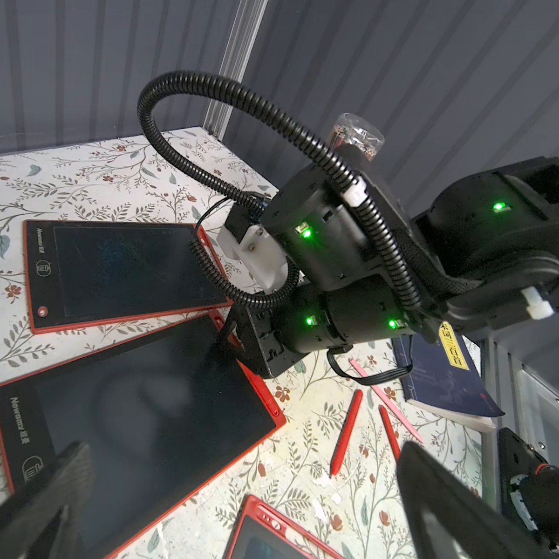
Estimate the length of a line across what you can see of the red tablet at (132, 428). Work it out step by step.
Real span ≈ 14.3 cm
Endpoints: (84, 356), (181, 501)
Apparent span = √((181 - 84)² + (501 - 356)²) = 174 px
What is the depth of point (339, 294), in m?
0.217
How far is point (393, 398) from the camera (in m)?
0.406
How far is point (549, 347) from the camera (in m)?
0.556
